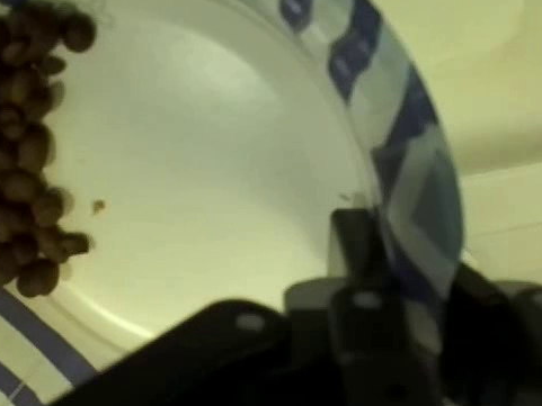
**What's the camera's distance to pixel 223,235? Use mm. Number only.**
199

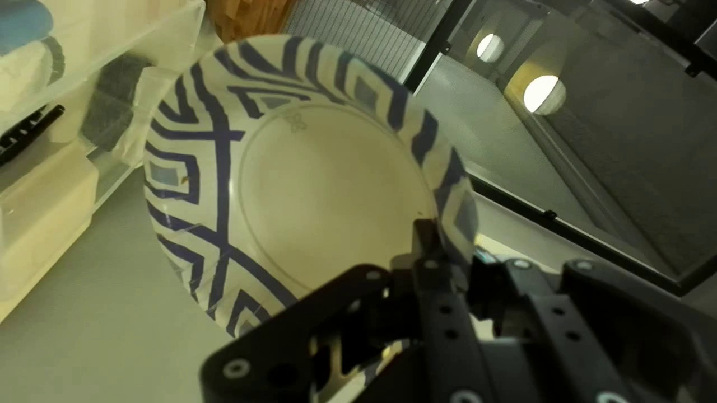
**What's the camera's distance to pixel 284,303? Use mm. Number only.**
216

